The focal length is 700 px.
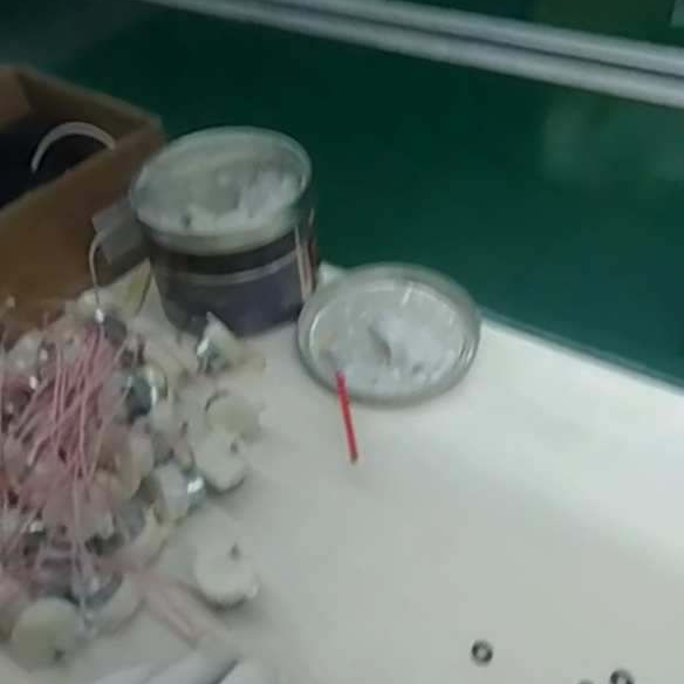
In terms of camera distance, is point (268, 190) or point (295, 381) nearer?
point (295, 381)

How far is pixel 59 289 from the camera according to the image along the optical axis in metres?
0.508

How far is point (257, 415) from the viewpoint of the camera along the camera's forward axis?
449 mm

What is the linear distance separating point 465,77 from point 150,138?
0.985 meters

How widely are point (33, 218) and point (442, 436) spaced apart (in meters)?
0.313

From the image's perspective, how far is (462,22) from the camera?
3.406 ft

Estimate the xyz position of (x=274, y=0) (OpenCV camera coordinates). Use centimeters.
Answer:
(-9.7, -49.3, 100.3)

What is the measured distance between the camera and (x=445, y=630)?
1.203 feet

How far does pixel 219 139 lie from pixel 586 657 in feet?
1.402

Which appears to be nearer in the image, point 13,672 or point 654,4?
point 13,672

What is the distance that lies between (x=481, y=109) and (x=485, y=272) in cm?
39.1

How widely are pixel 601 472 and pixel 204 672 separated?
25.0 centimetres

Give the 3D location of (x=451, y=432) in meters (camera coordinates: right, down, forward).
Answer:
(0.072, 0.060, 0.462)

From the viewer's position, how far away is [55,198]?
488mm

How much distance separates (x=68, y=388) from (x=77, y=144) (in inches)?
11.81

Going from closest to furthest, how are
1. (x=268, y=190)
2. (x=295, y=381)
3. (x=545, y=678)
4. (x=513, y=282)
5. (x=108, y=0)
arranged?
1. (x=545, y=678)
2. (x=295, y=381)
3. (x=268, y=190)
4. (x=108, y=0)
5. (x=513, y=282)

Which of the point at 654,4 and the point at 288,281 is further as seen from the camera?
the point at 654,4

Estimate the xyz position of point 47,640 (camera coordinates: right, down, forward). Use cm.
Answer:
(-14.5, 14.7, 34.3)

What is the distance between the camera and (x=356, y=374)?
48.8 cm

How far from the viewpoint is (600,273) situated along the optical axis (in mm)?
1716

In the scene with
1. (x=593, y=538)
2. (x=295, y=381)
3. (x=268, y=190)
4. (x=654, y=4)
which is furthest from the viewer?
(x=654, y=4)

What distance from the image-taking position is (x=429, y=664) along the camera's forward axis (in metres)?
0.355

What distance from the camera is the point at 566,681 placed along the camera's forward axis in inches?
13.54
